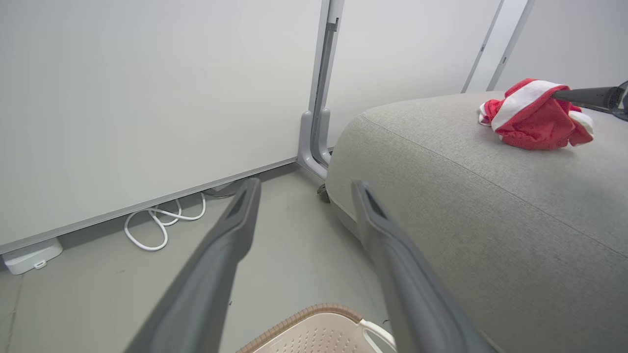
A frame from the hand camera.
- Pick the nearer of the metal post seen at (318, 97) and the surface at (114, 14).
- the surface at (114, 14)
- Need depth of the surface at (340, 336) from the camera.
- 35.1 cm
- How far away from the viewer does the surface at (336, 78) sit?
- 76.5 cm
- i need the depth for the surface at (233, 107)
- 59.6 cm
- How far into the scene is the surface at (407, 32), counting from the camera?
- 84.2 cm
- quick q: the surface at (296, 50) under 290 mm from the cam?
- nope
